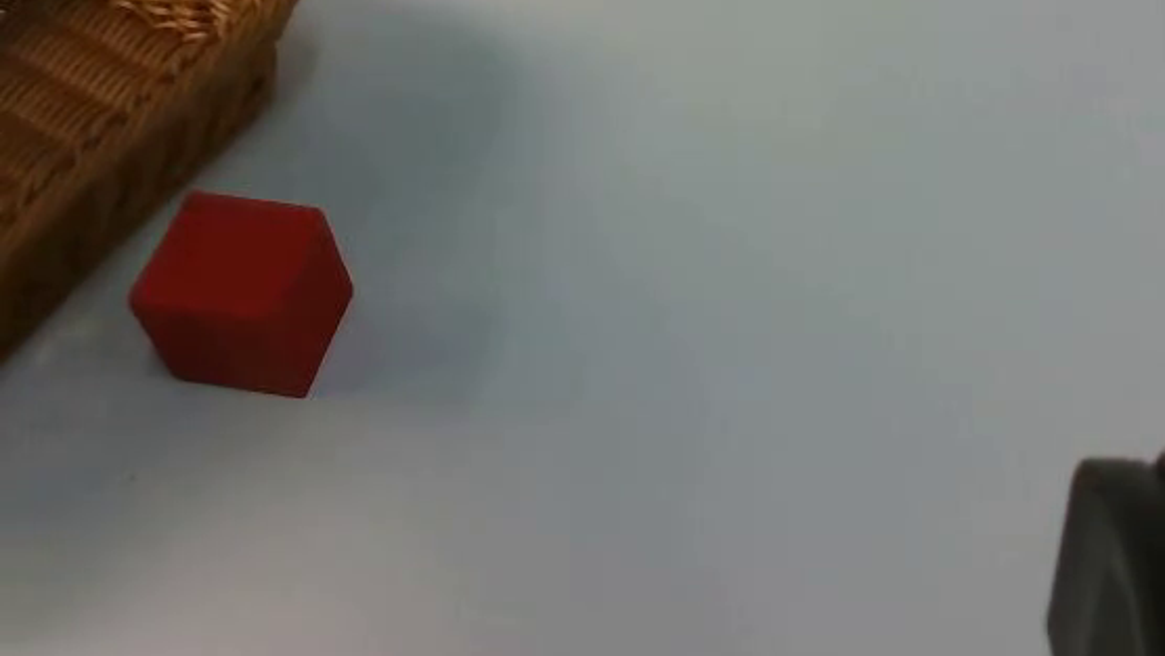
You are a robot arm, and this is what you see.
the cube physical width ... 72 millimeters
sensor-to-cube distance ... 420 millimeters
